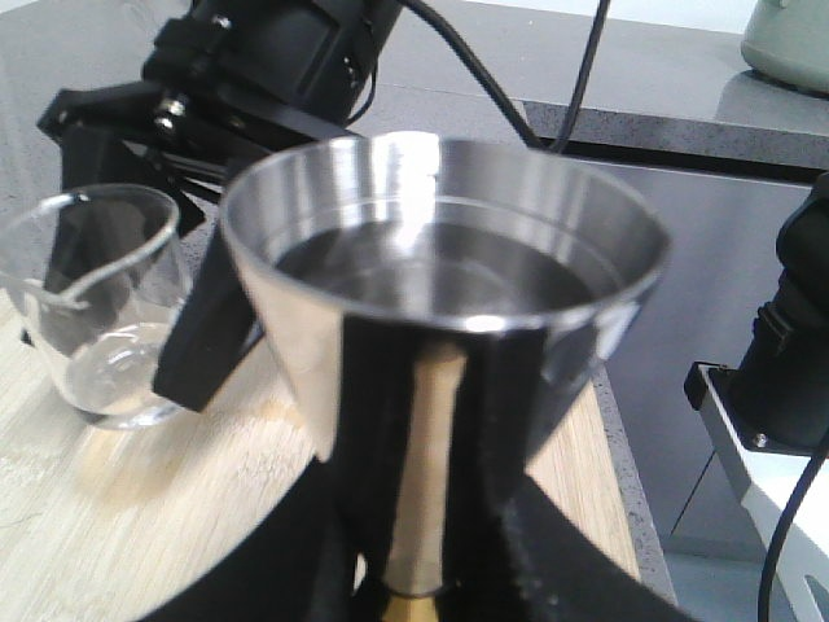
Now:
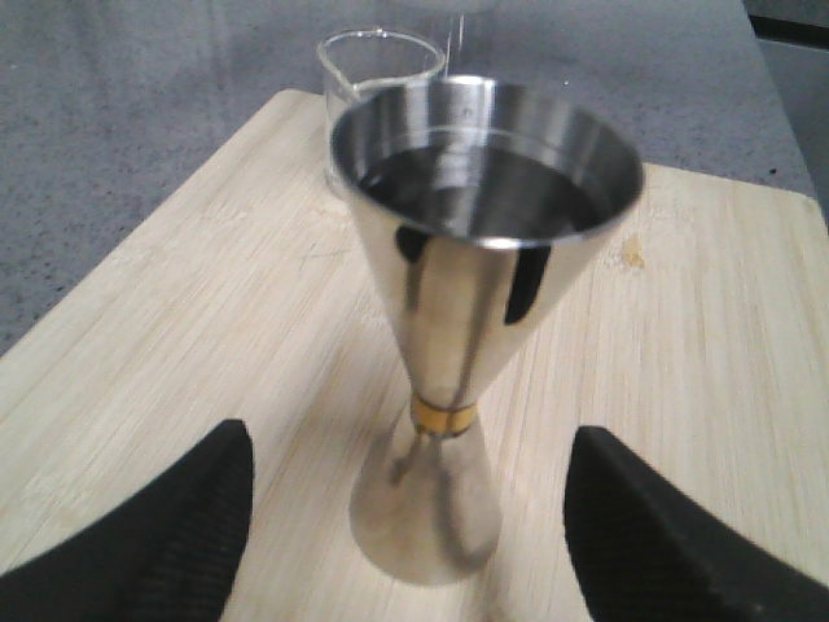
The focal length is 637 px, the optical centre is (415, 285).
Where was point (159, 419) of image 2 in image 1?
out of view
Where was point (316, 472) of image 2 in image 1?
out of view
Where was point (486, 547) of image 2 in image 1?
out of view
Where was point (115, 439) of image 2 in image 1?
out of view
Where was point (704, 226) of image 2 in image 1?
hidden
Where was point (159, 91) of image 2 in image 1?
out of view
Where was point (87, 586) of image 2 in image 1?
on the gripper
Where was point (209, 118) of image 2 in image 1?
out of view
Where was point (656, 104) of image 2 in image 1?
hidden
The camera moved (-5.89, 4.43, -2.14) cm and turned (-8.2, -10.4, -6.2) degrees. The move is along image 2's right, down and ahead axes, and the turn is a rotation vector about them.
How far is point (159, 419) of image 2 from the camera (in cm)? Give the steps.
In image 1: out of view, so can't triangulate
Depth by eye: about 19.3 cm
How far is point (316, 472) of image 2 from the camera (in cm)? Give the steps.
In image 1: out of view, so can't triangulate
Depth by eye: about 18.5 cm
